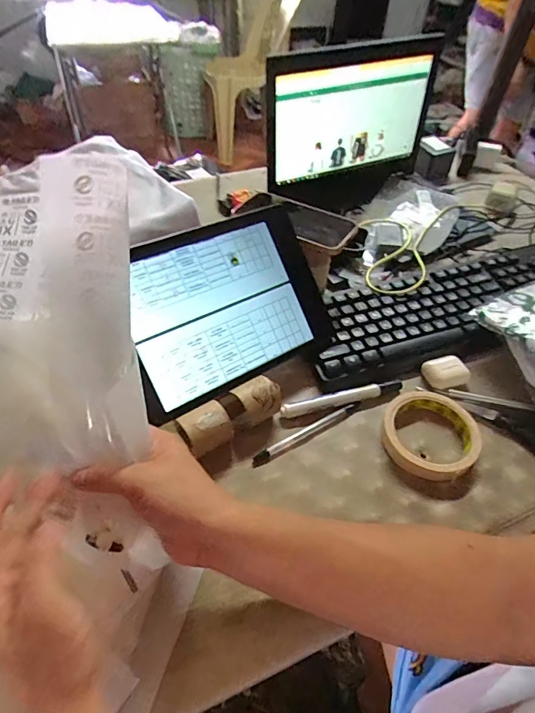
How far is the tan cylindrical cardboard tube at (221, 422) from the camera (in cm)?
42.0
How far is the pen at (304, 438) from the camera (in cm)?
43.7
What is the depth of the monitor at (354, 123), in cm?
67.9
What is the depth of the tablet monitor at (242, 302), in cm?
44.0
